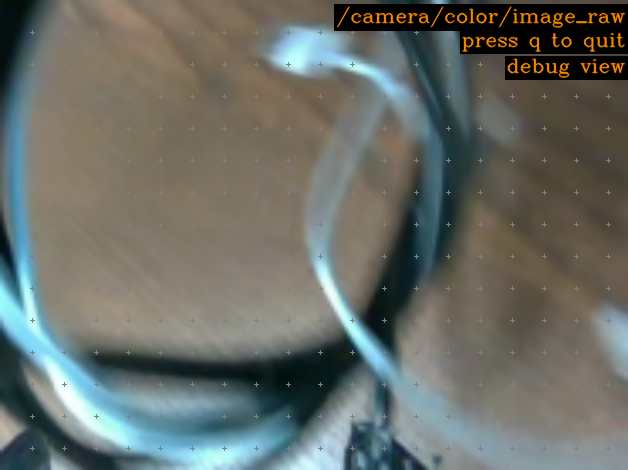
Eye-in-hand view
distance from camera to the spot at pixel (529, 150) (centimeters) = 24.1
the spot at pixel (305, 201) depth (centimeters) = 26.0
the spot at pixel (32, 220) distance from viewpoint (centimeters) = 30.0
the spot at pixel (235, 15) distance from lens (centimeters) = 29.5
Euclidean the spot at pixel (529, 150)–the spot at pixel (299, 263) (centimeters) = 8.6
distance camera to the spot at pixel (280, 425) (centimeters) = 23.9
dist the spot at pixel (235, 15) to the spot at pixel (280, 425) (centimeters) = 17.4
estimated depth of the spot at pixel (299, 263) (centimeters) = 25.4
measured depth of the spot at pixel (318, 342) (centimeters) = 24.4
